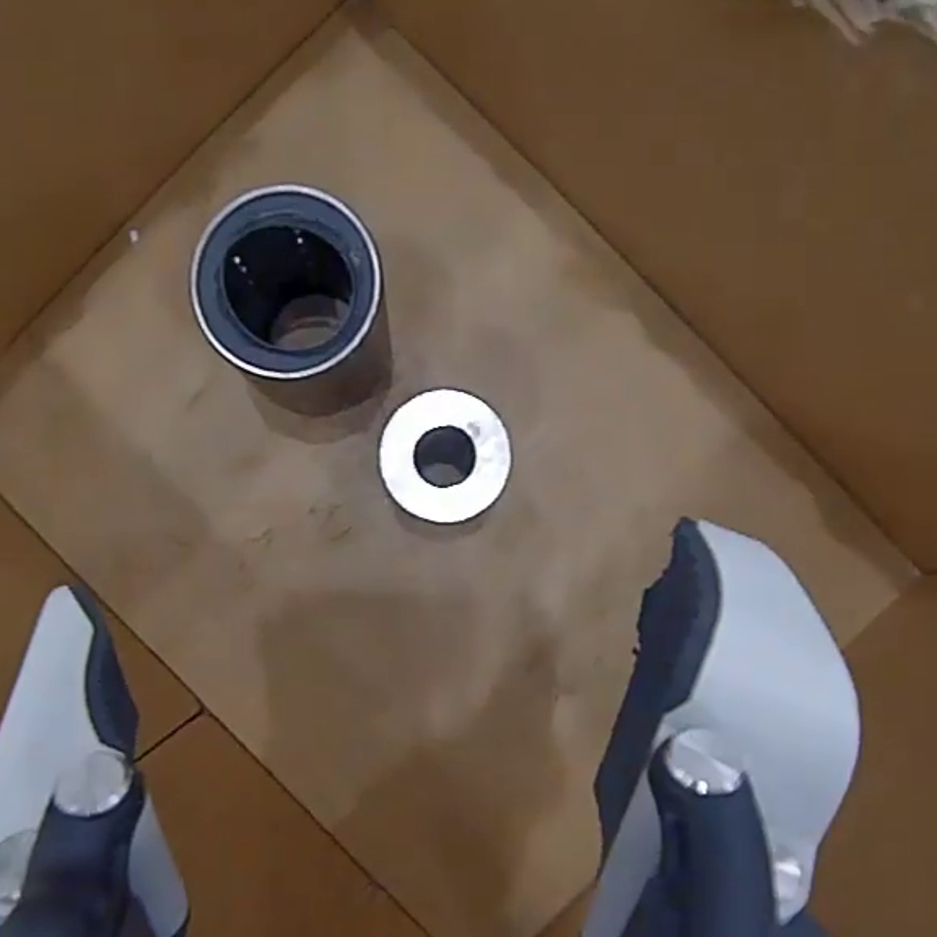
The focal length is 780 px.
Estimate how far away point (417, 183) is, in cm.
26.9
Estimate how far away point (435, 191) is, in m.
0.269
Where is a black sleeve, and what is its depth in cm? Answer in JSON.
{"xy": [290, 277], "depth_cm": 23.6}
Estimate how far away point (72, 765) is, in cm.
8.8
